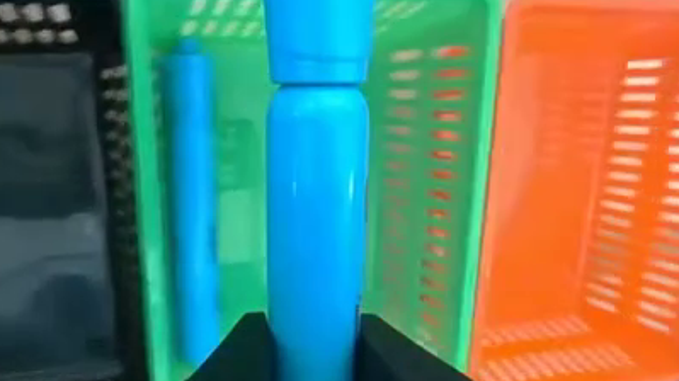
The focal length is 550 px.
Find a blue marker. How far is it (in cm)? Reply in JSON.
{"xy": [189, 80], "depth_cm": 18.9}
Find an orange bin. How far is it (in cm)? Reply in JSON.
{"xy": [632, 80], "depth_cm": 24.3}
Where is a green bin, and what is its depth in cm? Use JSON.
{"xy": [427, 89], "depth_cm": 20.1}
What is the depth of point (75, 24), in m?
0.16
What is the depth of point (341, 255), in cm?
8.7
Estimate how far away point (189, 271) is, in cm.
20.9
